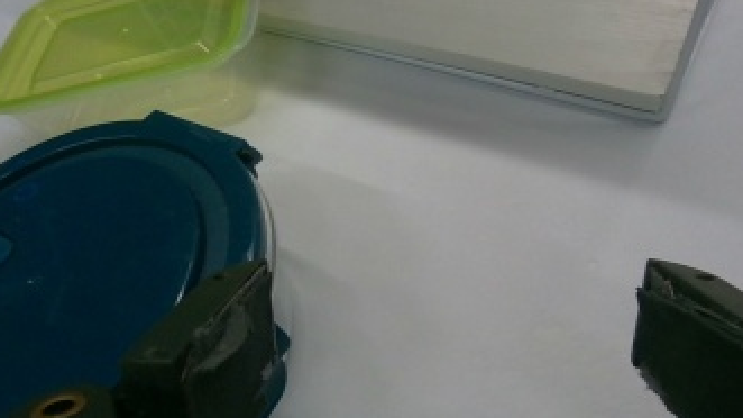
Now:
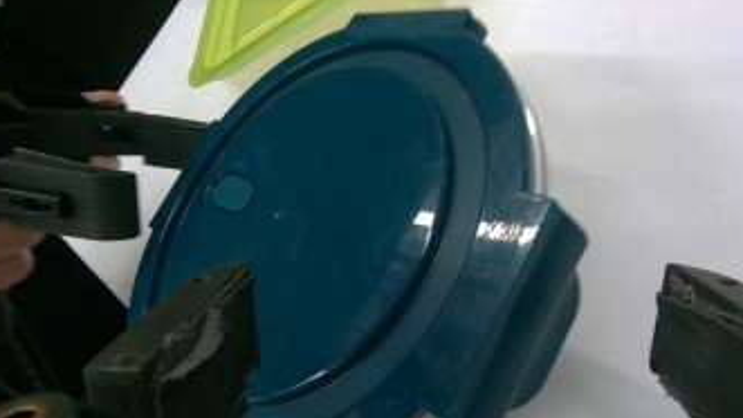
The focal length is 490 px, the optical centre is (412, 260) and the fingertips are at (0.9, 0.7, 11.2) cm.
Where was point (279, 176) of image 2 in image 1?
[42, 243]
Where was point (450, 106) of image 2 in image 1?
[211, 216]
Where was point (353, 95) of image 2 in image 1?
[131, 185]
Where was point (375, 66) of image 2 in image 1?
[157, 165]
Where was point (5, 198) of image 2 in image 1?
out of view
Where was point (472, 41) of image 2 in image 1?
[240, 168]
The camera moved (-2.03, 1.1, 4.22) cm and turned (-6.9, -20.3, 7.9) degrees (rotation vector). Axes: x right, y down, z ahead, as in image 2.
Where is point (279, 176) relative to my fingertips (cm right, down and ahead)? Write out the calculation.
Match in image 1: (42, 243)
Lens distortion: small
With the camera's turn undone = (42, 243) rotated by (6.9, 20.3, -7.9) degrees = (260, 223)
Disparity in y = 223 - 176 = 47 px
Pixels from centre = 223 - 260 = -37 px
Depth = (focal length * move down - pixels from centre * move ahead) / disparity = (490 * 1.1 - (-37) * 4.22) / 47 = (539 - (-156.14)) / 47 = 695.14 / 47 = 14.8 cm
Right of the camera = (x - centre x) * depth / focal length = (279 - 412) * 14.8 / 490 = -4.0 cm
Down from the camera = (y - centre y) * depth / focal length = (176 - 260) * 14.8 / 490 = -2.5 cm
Offset = (right, down, depth) - fingertips = (-4.0, -2.5, 14.8) - (0.9, 0.7, 11.2) = (-4.9, -3.2, 3.6) cm
Between the fingers? no
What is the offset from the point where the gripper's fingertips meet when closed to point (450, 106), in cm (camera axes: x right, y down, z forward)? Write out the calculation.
Match in image 1: (211, 216)
Lens distortion: small
With the camera's turn undone = (211, 216) rotated by (6.9, 20.3, -7.9) degrees = (385, 176)
Disparity in y = 176 - 106 = 70 px
Pixels from centre = 176 - 260 = -84 px
Depth = (focal length * move down - pixels from centre * move ahead) / disparity = (490 * 1.1 - (-84) * 4.22) / 70 = (539 - (-354.48)) / 70 = 893.48 / 70 = 12.8 cm
Right of the camera = (x - centre x) * depth / focal length = (450 - 412) * 12.8 / 490 = 1.0 cm
Down from the camera = (y - centre y) * depth / focal length = (106 - 260) * 12.8 / 490 = -4.0 cm
Offset = (right, down, depth) - fingertips = (1.0, -4.0, 12.8) - (0.9, 0.7, 11.2) = (0.1, -4.7, 1.6) cm
Between the fingers? no
